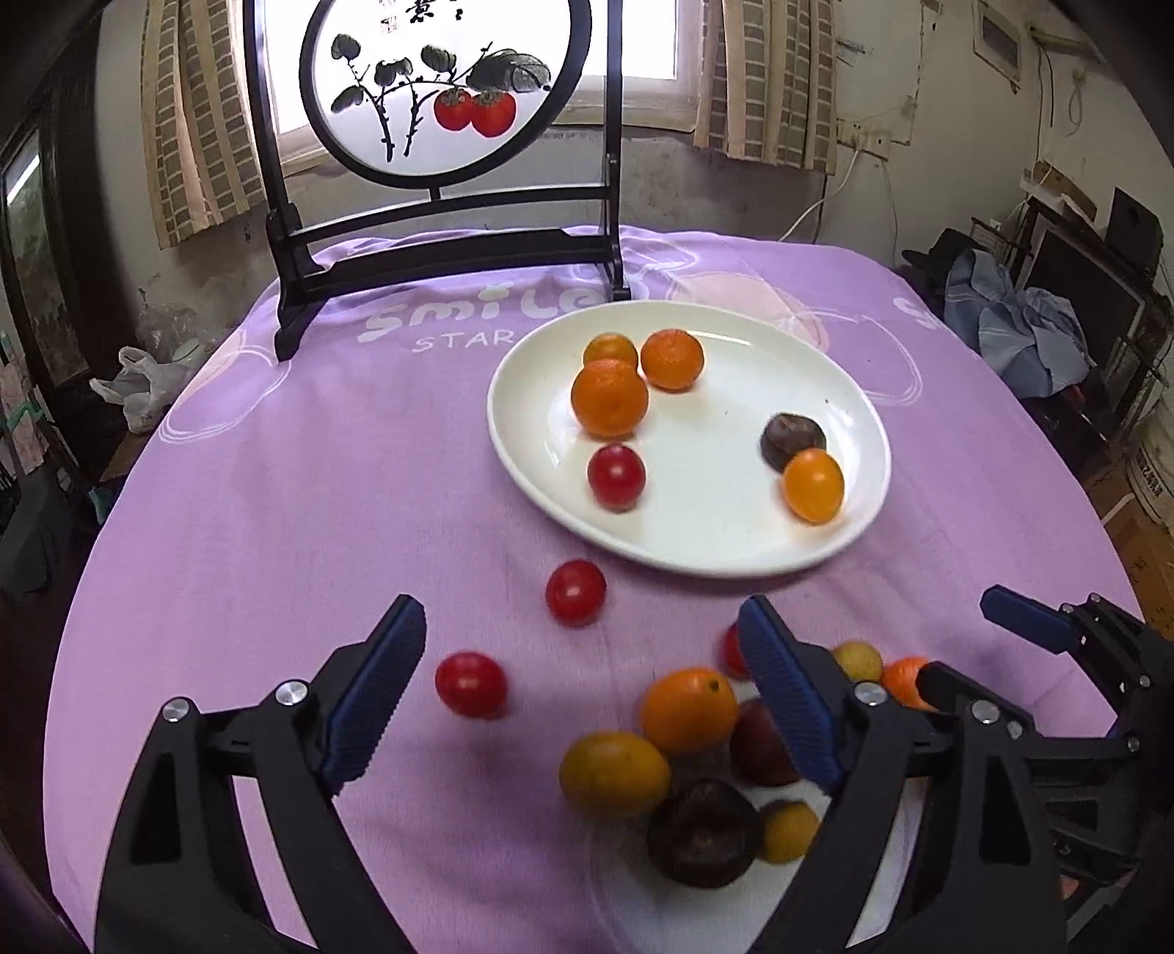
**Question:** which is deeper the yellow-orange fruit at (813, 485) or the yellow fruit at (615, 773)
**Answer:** the yellow-orange fruit

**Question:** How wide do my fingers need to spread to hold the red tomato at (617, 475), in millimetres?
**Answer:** 31 millimetres

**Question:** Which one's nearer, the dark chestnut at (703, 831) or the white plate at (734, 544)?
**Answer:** the dark chestnut

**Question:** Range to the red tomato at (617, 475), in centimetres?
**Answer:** 22.3 centimetres

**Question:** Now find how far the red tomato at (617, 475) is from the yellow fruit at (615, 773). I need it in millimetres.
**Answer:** 138 millimetres

